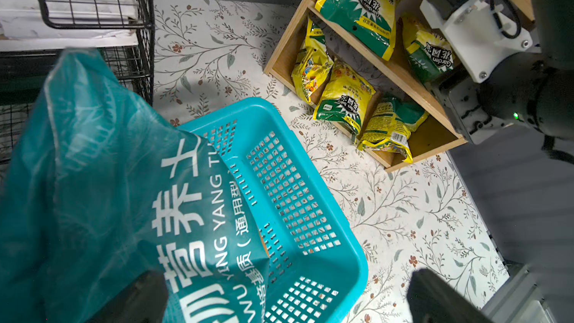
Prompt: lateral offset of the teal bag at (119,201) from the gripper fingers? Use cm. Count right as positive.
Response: -8.4

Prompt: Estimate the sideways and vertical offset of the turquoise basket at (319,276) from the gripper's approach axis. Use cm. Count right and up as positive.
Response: (4.7, -22.4)

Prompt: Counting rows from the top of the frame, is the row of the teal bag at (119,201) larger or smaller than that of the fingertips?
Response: smaller

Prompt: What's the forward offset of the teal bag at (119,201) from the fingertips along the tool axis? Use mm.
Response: 41

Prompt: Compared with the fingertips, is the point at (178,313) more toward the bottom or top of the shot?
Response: bottom

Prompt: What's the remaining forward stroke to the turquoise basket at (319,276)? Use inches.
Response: 6.5

